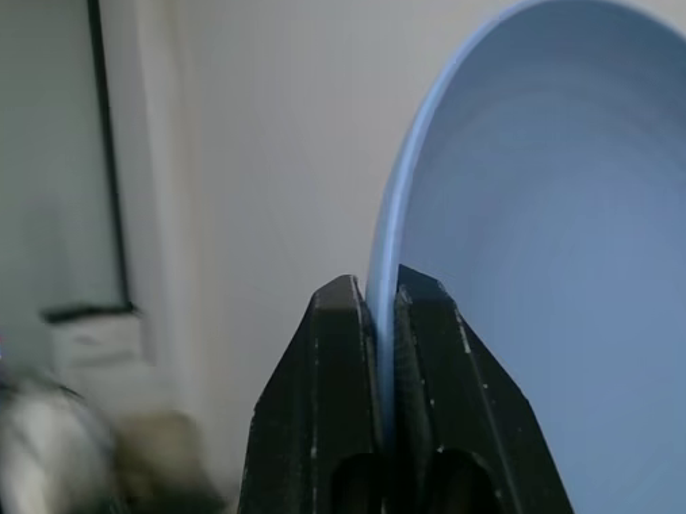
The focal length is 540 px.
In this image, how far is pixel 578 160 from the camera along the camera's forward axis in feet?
0.496

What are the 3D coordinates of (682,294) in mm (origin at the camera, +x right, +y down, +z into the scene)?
(102, 11, 163)

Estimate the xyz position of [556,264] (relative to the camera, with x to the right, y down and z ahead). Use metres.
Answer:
(0.057, 0.002, 0.143)

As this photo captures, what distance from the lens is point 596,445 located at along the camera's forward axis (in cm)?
13.8

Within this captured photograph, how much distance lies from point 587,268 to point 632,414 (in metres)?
0.041

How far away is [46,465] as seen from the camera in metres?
0.847

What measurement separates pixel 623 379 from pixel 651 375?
1.1 cm

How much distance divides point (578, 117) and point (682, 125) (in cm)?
4.5

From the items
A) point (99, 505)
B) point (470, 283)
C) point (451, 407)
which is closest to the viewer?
point (451, 407)

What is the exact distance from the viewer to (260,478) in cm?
5.9

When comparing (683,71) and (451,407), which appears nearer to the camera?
(451,407)

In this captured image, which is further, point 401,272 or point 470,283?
point 470,283

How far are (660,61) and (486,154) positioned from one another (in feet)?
0.242

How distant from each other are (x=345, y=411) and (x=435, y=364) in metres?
0.013

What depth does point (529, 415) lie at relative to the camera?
66 mm

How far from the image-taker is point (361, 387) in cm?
6.5

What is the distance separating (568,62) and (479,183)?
0.150 ft

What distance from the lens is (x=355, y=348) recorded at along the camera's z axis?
6.9cm

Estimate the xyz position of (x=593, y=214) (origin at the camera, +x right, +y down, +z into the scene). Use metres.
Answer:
(0.071, -0.012, 0.153)

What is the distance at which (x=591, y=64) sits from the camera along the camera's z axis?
149 millimetres

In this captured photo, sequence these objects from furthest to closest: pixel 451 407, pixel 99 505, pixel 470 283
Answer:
1. pixel 99 505
2. pixel 470 283
3. pixel 451 407

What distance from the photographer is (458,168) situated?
12.5 cm
